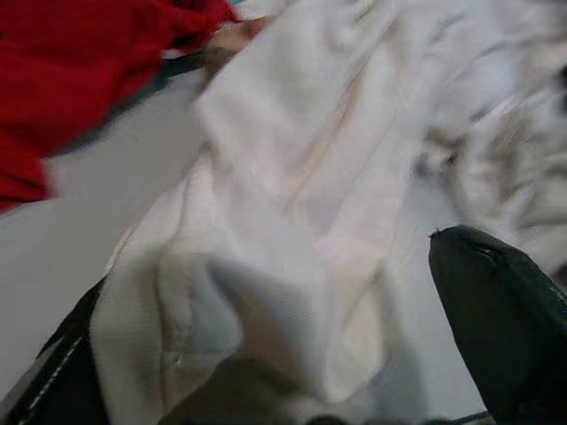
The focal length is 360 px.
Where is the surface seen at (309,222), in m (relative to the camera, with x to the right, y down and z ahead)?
(0.007, 0.003, 0.111)

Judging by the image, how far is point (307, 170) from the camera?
0.121 metres

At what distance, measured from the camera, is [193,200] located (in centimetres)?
7.6

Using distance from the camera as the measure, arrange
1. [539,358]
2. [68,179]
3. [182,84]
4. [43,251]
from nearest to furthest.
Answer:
[539,358] → [43,251] → [68,179] → [182,84]

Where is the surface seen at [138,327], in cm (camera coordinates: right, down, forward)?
(-2.7, 2.1, 6.5)

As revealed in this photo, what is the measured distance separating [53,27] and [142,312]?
0.218 meters

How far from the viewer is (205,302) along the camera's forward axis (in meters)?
0.068

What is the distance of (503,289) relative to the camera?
0.236ft

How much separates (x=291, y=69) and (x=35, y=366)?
0.113m

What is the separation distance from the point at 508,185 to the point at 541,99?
0.089 meters

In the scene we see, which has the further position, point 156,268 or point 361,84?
point 361,84

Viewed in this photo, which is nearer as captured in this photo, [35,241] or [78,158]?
[35,241]

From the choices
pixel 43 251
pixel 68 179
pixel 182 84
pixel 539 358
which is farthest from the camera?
pixel 182 84

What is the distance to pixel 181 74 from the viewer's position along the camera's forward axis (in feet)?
0.909

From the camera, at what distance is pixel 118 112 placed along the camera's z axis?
23.2 cm

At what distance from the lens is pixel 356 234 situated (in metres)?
0.134

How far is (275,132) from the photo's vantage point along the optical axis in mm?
119

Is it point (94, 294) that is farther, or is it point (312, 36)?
point (312, 36)

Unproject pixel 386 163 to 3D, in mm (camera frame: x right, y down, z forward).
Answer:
(45, -22, 160)

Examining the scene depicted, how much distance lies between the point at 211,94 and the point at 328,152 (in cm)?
4.3

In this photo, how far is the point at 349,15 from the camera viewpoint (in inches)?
6.43

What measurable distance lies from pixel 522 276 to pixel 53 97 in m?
0.217

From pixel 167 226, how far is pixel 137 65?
0.195m
